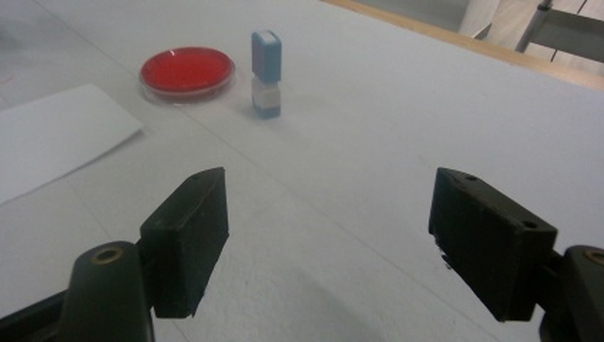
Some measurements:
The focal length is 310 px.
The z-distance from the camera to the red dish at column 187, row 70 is 26.8 cm.
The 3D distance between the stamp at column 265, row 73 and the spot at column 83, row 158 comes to 13.5 cm.
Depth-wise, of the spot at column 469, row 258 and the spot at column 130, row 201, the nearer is the spot at column 469, row 258.
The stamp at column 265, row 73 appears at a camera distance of 21.8 cm.
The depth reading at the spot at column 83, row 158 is 20.4 cm.
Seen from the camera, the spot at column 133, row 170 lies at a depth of 20.0 cm.
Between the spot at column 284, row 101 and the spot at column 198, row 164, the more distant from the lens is the spot at column 284, row 101.
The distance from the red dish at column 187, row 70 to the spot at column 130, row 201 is 13.6 cm.
